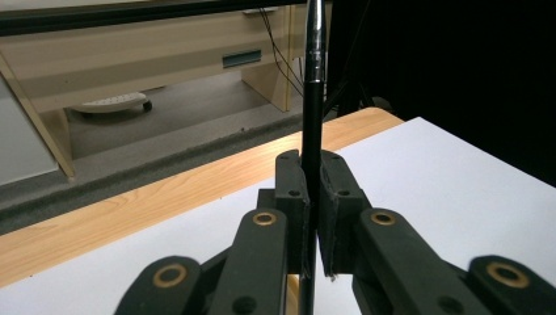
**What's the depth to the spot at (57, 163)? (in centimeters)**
The spot at (57, 163) sits about 122.1 centimeters away.

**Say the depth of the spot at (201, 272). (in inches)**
2.3 inches, roughly.

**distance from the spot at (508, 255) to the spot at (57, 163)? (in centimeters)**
I get 151.6 centimeters.

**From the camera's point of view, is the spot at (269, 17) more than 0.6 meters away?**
yes

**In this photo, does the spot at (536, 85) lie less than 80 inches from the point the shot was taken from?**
yes

